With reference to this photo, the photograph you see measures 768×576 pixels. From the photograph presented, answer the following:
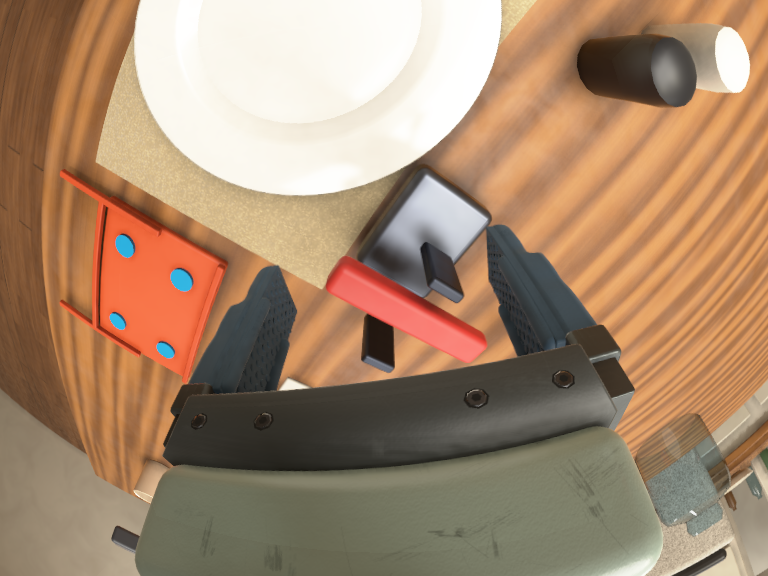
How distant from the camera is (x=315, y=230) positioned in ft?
0.990

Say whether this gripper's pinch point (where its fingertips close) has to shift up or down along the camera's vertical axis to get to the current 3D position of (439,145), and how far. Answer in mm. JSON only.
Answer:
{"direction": "up", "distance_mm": 110}

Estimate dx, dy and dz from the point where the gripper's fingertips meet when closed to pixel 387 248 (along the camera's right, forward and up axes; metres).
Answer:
(0.002, 0.128, 0.025)

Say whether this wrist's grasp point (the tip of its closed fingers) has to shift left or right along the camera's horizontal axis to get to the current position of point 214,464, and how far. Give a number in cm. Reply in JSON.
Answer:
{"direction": "left", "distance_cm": 3.5}

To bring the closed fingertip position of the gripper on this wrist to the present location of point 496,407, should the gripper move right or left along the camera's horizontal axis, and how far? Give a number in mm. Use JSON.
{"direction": "right", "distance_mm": 20}

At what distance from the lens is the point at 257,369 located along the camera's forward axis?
11.4 centimetres

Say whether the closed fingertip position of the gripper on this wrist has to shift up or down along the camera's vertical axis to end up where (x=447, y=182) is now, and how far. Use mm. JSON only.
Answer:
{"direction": "up", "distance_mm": 75}

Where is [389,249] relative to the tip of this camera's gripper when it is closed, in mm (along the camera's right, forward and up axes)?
(4, 128, 25)

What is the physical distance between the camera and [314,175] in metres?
0.255

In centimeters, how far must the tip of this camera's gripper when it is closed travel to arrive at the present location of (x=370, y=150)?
13.5

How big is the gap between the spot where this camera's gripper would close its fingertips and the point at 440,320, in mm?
109

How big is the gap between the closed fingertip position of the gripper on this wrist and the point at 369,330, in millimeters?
148

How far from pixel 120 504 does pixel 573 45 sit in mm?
4899

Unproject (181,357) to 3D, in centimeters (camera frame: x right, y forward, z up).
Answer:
(-26.9, 38.5, -9.2)

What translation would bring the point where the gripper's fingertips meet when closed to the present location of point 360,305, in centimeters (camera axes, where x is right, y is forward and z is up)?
(-1.7, 8.6, -2.0)

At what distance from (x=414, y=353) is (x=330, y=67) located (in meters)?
0.307

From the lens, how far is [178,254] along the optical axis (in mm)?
302

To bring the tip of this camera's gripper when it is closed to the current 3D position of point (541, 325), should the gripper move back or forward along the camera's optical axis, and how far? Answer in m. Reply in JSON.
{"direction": "back", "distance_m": 0.068}

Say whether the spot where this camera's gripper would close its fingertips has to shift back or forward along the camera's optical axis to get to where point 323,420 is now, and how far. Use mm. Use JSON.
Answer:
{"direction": "back", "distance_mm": 92}

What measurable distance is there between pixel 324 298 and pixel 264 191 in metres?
0.129
